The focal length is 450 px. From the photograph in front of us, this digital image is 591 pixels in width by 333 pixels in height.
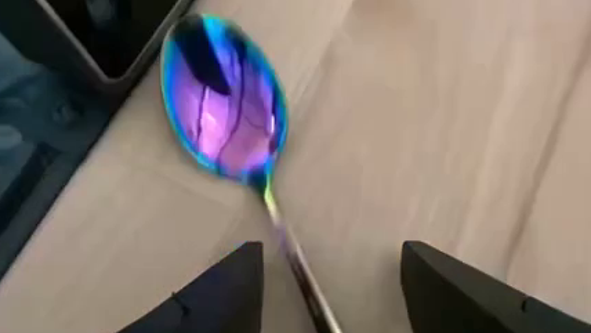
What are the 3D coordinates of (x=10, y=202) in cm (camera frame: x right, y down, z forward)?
(-8.1, 1.0, 12.3)

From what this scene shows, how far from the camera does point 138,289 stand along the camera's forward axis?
0.377 feet

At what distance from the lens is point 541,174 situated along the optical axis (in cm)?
12.8

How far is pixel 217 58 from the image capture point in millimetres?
128

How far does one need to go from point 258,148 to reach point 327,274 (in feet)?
0.130

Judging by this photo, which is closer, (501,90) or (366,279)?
(366,279)

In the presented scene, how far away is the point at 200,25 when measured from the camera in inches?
5.08

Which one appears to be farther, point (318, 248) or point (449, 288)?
point (318, 248)

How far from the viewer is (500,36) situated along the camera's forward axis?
14.6 centimetres

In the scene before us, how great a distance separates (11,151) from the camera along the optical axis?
0.419ft

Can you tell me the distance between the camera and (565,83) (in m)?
0.139

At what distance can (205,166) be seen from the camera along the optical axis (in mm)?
126

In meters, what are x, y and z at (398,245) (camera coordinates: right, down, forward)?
(0.028, 0.021, 0.119)

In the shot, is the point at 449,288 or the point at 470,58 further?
the point at 470,58

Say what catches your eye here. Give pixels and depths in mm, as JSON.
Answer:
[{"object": "iridescent spoon", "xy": [224, 105], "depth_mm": 126}]

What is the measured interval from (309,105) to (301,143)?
1.3 cm

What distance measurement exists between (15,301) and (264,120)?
8.2cm

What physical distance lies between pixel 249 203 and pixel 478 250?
0.209 feet
